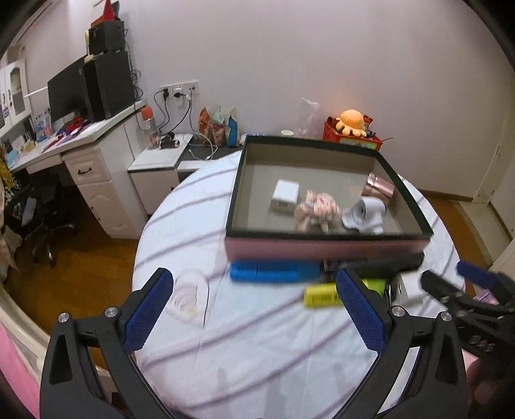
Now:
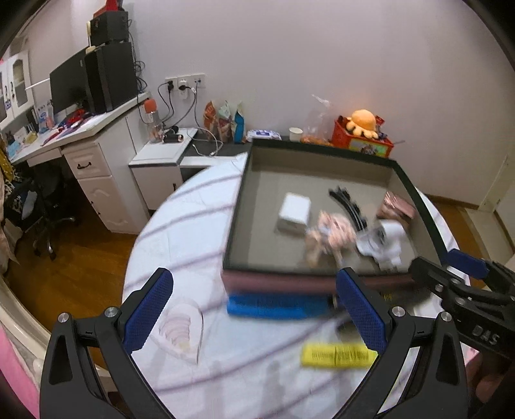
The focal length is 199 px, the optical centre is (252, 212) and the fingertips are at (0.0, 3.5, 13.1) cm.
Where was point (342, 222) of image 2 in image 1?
[327, 199]
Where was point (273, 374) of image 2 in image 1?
[274, 332]
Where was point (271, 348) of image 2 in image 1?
[271, 309]
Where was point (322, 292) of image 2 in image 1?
[313, 258]
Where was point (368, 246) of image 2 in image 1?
[352, 220]
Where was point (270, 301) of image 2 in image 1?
[268, 266]
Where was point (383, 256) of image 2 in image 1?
[366, 227]
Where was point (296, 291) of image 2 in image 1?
[291, 256]
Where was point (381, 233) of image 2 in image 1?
[363, 208]
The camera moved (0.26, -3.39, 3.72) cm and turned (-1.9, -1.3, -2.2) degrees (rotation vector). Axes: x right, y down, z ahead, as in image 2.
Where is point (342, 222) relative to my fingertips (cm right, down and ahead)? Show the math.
Match in image 1: (327, 199)
Lens distortion: small
With the camera's turn undone = (327, 199) rotated by (1.9, 1.3, 2.2) degrees = (333, 195)
Disparity in y = 195 - 222 = -27 px
Pixels from centre = 195 - 212 = -17 px
Depth = (focal length · move down - pixels from centre · move ahead) / disparity = (199 · (-3.39) - (-17) · 3.72) / (-27) = (-674.61 - (-63.24)) / (-27) = -611.37 / (-27) = 22.6 cm
Right of the camera ≈ 11.1 cm
Down from the camera ≈ 1.3 cm
From the fingertips = (right, down, depth) - fingertips = (11.1, 1.3, 22.6) - (0.0, 3.5, 13.1) = (11.1, -2.2, 9.5) cm
Would the fingertips close on that exact spot? no
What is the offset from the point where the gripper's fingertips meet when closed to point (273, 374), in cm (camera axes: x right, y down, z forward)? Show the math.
Match in image 1: (274, 332)
Lens distortion: too large to triangulate
Depth by eye ≈ 13.8 cm
Right of the camera ≈ 1.9 cm
Down from the camera ≈ 15.0 cm
From the fingertips = (right, down, depth) - fingertips = (1.9, 15.0, 13.8) - (0.0, 3.5, 13.1) = (1.9, 11.5, 0.7) cm
Would the fingertips close on that exact spot? no
